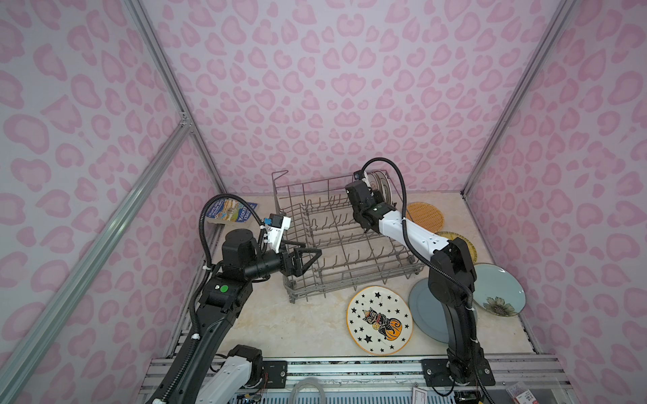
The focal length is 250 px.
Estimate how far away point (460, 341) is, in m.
0.623
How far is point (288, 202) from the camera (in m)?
1.111
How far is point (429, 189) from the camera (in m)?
1.263
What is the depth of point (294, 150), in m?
1.086
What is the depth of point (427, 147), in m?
1.076
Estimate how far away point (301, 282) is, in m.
0.903
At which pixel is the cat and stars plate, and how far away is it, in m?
(379, 322), 0.837 m
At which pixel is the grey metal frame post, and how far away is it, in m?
(186, 116), 0.920 m
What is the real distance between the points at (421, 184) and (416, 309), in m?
0.617
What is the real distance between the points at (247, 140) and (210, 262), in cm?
64.2
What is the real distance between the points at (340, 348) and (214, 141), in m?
0.920
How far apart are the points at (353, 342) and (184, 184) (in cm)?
83.5
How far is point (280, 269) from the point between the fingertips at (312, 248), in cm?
10.6
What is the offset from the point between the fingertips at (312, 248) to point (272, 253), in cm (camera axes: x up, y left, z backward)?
-0.2, 9.0, 7.0
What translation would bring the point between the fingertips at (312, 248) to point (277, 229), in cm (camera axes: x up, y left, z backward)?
5.3, 7.9, 6.4
